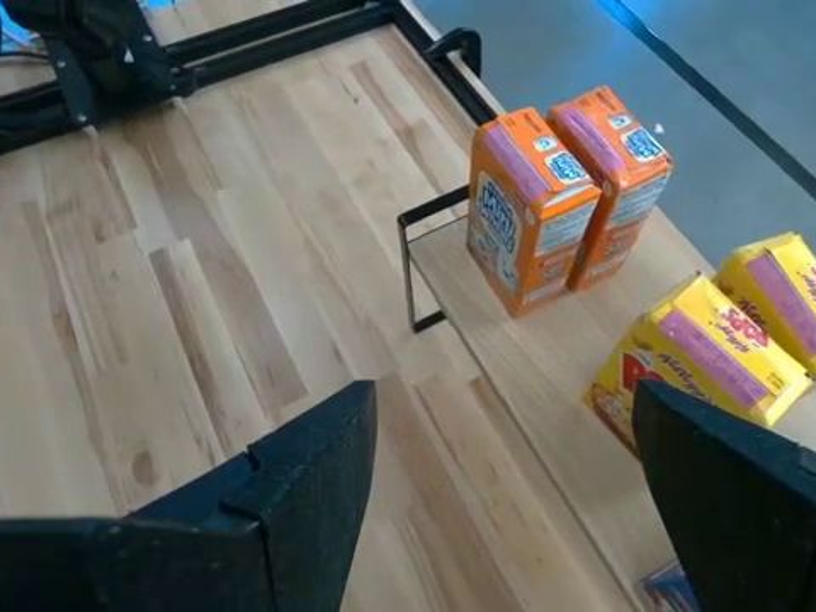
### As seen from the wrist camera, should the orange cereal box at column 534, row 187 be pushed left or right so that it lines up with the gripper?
left

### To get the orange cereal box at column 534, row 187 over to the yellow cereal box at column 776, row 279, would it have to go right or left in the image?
right

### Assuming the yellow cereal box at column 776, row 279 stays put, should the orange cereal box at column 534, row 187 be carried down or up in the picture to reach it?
down

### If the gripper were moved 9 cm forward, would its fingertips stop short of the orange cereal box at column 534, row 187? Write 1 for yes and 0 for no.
1

